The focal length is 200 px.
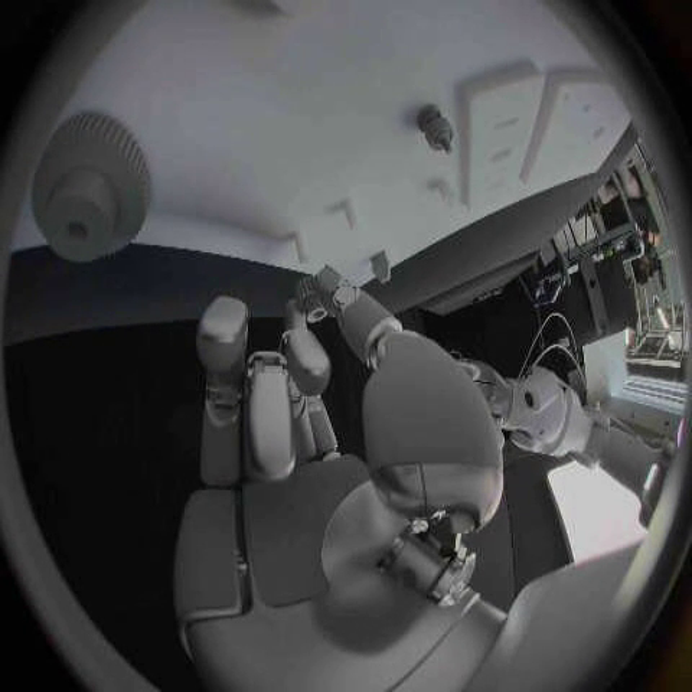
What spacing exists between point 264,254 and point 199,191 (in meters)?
0.073

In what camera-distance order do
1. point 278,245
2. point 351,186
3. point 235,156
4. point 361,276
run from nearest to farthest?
1. point 235,156
2. point 351,186
3. point 278,245
4. point 361,276

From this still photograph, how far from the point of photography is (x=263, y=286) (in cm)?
20.1

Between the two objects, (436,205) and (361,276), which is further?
(361,276)

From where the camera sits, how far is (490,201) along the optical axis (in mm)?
146

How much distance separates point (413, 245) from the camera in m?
0.215

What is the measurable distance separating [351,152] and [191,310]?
20.2 cm

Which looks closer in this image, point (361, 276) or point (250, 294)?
point (250, 294)

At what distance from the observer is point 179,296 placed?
0.146 m

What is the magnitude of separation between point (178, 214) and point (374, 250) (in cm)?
17.7

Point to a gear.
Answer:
(91,188)

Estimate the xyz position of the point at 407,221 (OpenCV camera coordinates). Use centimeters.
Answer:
(6.3, -9.4, 16.2)

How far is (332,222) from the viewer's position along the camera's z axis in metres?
0.137

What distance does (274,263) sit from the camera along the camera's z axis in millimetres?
160

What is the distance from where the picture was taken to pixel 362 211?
0.440ft

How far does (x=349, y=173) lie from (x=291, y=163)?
1.39 inches

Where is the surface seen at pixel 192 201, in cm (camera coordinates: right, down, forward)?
(-7.6, -6.1, 7.3)

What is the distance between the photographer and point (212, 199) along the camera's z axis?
0.261ft
